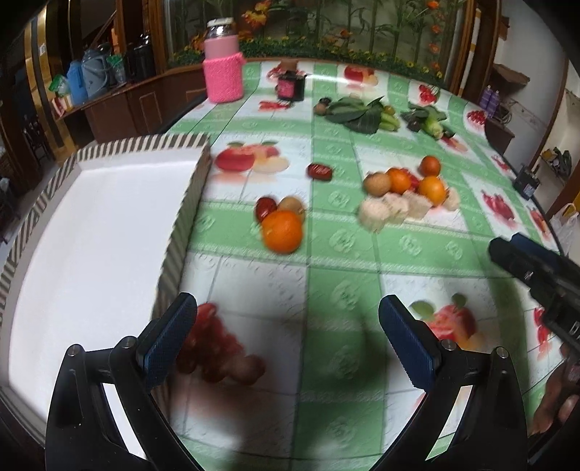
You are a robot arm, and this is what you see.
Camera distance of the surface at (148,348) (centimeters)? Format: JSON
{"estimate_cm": 6.3}
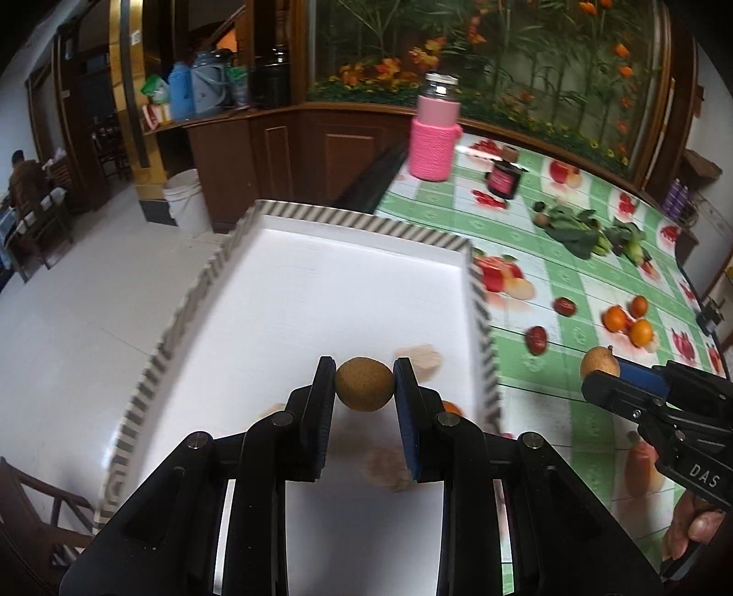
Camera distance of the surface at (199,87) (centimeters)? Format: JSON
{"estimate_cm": 89.0}
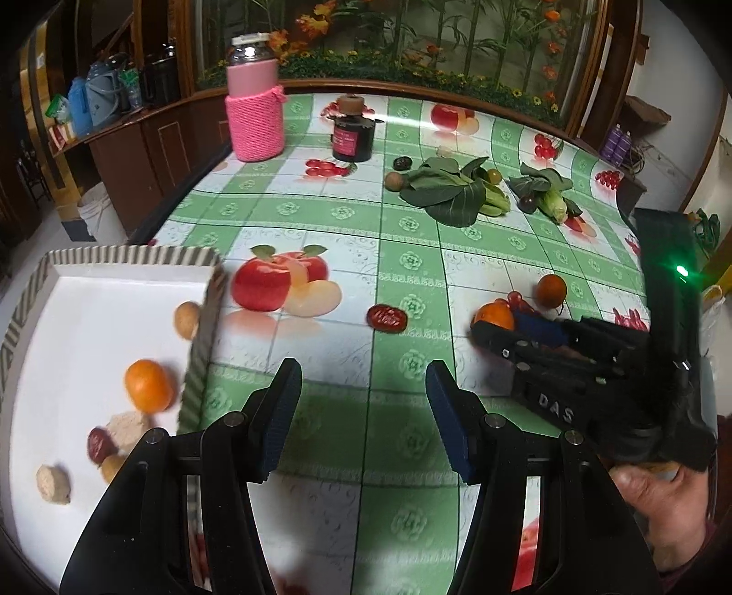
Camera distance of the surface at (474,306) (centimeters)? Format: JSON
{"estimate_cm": 21.9}
